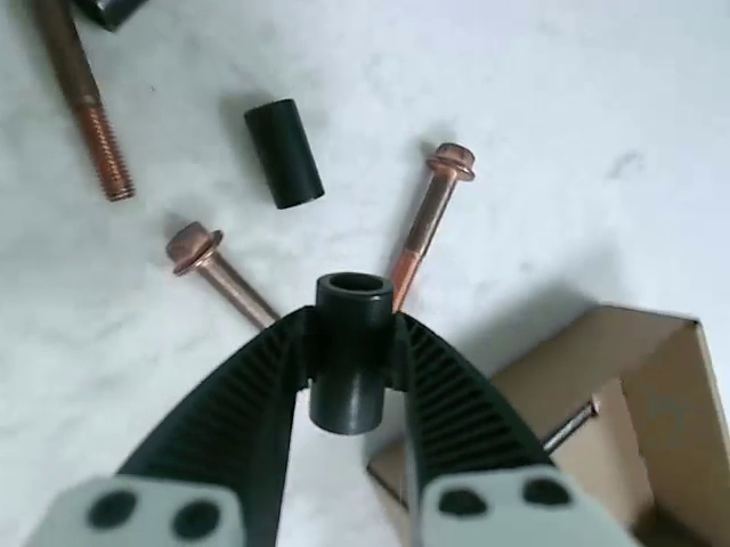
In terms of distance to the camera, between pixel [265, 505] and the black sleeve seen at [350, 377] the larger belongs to the black sleeve seen at [350, 377].
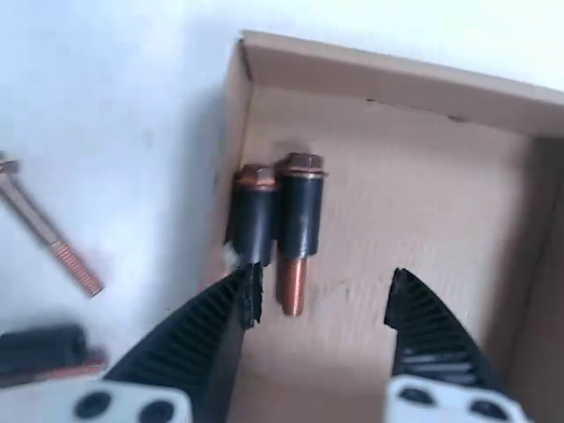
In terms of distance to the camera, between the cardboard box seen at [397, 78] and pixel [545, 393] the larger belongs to pixel [545, 393].
